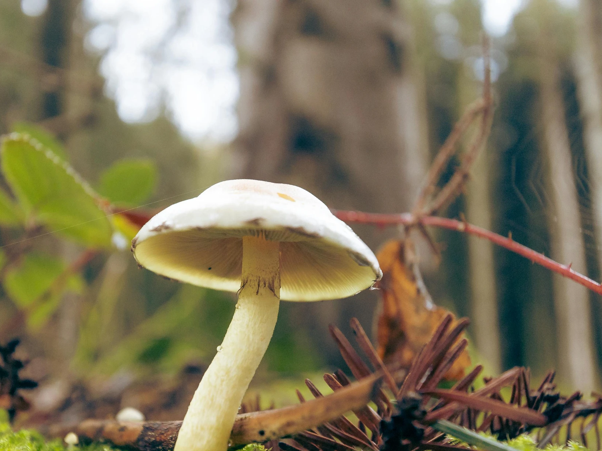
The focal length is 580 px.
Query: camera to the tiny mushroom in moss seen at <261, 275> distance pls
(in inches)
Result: 4.5 inches.
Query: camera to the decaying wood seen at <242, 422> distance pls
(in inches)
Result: 4.1 inches.
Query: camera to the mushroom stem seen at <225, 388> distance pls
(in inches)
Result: 4.1 inches.
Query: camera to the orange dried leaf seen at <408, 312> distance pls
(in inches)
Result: 5.9 inches.
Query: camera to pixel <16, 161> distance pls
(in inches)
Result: 7.4 inches.
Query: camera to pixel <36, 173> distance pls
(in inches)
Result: 7.5 inches.
